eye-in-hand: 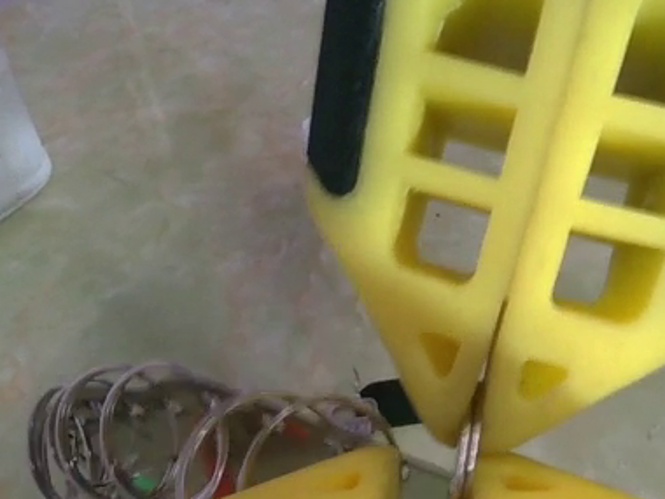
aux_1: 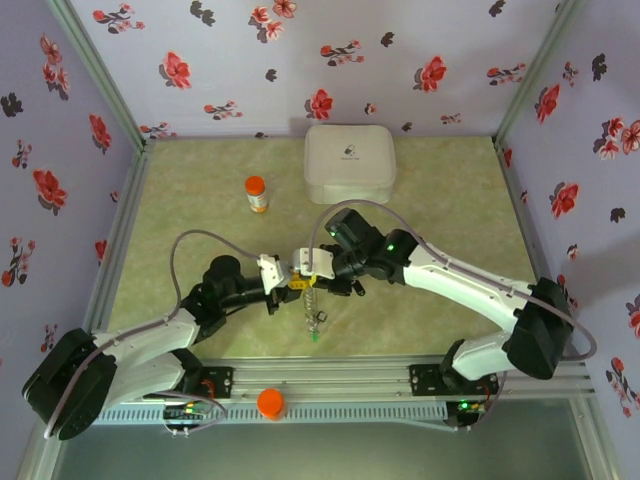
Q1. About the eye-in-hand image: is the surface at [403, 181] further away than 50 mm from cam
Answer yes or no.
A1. Yes.

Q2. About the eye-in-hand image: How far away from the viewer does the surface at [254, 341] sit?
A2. Looking through the camera, the surface at [254, 341] is about 328 mm away.

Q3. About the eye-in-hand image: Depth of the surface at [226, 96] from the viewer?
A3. By my estimate, the surface at [226, 96] is 519 mm from the camera.

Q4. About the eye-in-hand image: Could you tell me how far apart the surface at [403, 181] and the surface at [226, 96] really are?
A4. The distance separating the surface at [403, 181] and the surface at [226, 96] is roughly 466 mm.

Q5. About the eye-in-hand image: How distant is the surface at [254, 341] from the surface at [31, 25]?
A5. Between the surface at [31, 25] and the surface at [254, 341], the distance is 480 mm.

